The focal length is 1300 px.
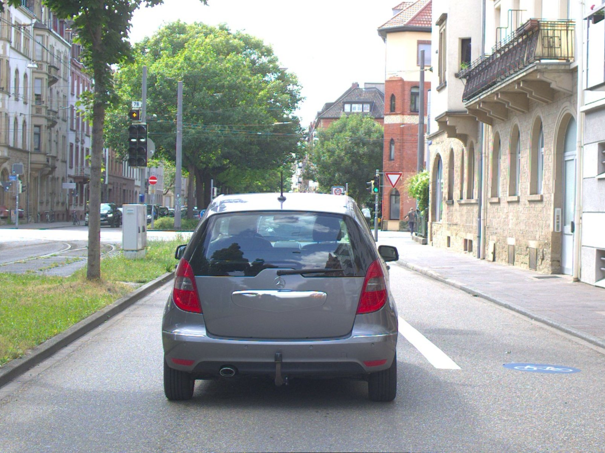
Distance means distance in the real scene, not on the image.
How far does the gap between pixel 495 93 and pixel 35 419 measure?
2686 cm

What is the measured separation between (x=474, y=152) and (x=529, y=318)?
86.4ft

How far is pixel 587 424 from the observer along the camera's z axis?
9334 millimetres

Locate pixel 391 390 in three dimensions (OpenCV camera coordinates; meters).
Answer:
(0.64, 1.17, 9.34)

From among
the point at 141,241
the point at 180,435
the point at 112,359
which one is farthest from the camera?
the point at 141,241

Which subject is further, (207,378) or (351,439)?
(207,378)

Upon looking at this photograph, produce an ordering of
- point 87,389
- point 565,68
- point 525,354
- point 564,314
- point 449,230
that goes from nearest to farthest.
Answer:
1. point 87,389
2. point 525,354
3. point 564,314
4. point 565,68
5. point 449,230

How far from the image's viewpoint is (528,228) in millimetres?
33561

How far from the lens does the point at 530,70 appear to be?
29.9 m

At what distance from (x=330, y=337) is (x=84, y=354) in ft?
15.1

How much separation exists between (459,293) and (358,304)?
1525 centimetres

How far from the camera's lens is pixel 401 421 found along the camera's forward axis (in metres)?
9.08

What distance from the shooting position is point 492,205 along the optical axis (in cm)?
3909

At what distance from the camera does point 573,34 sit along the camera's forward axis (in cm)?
2746

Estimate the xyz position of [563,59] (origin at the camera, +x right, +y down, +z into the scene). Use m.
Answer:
(5.54, -3.52, 27.42)

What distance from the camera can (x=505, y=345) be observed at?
47.9 feet

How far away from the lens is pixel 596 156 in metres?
26.3

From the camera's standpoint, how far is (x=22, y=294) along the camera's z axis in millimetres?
19637

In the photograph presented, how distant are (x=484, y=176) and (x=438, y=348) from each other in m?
29.5

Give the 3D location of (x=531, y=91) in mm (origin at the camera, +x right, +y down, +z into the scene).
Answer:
(5730, -3357, 32354)

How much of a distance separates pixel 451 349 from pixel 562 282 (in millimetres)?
13507

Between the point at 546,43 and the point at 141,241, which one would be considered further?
the point at 141,241

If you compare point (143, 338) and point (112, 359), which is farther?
point (143, 338)
